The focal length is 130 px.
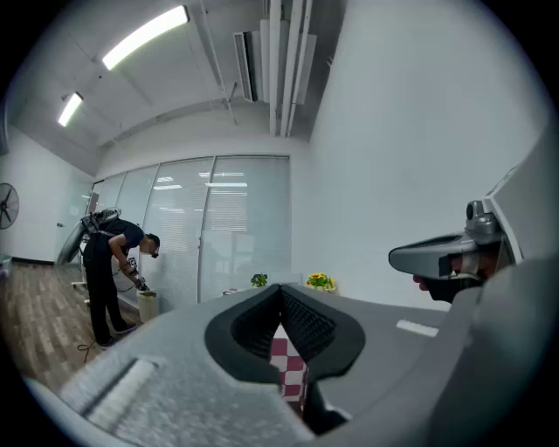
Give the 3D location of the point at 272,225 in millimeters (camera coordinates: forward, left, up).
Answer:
(1525, 77, -39)

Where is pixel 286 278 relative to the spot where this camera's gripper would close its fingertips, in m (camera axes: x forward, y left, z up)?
(1.228, -0.070, -0.541)

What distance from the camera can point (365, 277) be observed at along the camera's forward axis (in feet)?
1.870

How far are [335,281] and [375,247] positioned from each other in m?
0.454

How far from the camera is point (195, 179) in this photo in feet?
5.301

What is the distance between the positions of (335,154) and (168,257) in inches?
86.69

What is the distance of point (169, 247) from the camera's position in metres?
1.417

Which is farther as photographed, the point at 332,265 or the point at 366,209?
the point at 332,265

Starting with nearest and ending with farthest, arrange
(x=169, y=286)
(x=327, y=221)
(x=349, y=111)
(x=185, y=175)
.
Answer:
(x=349, y=111), (x=327, y=221), (x=169, y=286), (x=185, y=175)

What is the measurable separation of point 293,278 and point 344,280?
682 millimetres

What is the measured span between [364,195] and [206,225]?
1618 millimetres

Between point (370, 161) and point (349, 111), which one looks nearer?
point (370, 161)

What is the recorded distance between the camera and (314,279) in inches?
33.45

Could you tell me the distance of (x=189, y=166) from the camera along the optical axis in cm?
166.0

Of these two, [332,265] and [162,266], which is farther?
[162,266]

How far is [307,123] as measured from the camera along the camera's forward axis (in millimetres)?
1860

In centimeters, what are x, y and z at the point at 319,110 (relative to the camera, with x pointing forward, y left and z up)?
(126.2, -47.4, 134.0)

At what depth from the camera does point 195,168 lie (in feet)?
5.417

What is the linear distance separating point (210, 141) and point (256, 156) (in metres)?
0.817

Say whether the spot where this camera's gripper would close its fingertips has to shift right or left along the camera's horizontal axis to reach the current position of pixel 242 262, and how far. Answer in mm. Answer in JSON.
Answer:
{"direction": "left", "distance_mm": 429}

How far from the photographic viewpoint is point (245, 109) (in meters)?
1.903

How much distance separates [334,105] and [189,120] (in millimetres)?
2577

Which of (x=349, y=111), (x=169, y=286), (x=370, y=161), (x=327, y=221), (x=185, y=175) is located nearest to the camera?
(x=370, y=161)

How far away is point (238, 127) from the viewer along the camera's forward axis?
5.900ft

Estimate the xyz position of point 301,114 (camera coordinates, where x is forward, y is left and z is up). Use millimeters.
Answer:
(1884, -382, 1853)

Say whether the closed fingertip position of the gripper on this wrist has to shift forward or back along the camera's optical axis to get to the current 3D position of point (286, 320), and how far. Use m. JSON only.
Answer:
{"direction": "back", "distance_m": 0.019}

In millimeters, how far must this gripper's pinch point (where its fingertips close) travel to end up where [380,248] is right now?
588
